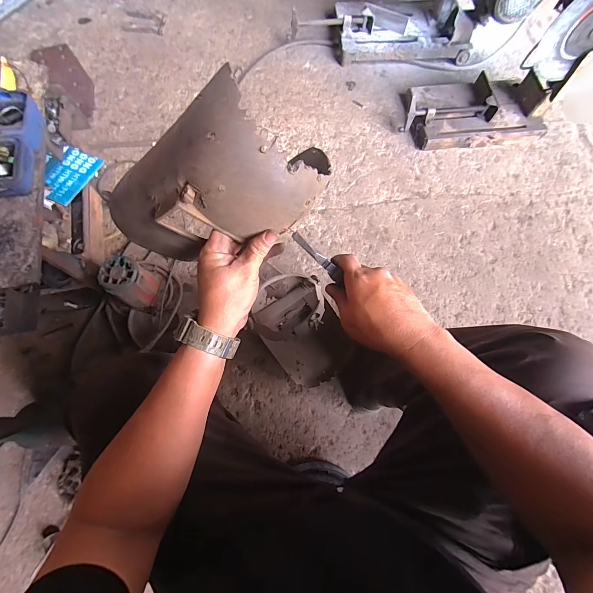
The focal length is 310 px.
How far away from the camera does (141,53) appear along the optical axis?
124.7 centimetres

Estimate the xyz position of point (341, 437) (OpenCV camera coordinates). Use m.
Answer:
(0.116, 0.363, 0.805)

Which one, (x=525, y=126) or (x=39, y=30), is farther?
(x=39, y=30)

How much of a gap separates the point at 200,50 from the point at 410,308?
1.467 metres

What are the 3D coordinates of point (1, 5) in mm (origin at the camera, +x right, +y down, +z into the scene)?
(-1162, -1149, 1235)

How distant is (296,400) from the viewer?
0.833 m

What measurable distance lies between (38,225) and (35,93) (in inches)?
15.08

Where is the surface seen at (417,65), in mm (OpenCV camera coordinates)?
(484, -922, 1249)

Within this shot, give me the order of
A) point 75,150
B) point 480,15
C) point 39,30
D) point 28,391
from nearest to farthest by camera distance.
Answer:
point 28,391, point 75,150, point 480,15, point 39,30

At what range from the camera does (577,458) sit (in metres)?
0.252

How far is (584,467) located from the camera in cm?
24.8

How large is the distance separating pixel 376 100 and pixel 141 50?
3.125 feet

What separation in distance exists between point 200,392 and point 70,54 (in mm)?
1561

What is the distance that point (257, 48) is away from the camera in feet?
4.184

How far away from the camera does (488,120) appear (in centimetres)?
107.8

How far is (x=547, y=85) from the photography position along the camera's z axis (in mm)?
1022

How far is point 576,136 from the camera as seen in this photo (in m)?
1.133

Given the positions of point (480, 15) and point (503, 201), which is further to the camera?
point (480, 15)

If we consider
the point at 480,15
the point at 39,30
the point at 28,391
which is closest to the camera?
the point at 28,391

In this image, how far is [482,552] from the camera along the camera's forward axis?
0.360 metres

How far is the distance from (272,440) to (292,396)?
11.8 centimetres

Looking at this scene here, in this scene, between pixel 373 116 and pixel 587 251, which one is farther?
pixel 373 116

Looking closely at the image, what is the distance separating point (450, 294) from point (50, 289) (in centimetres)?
109.6
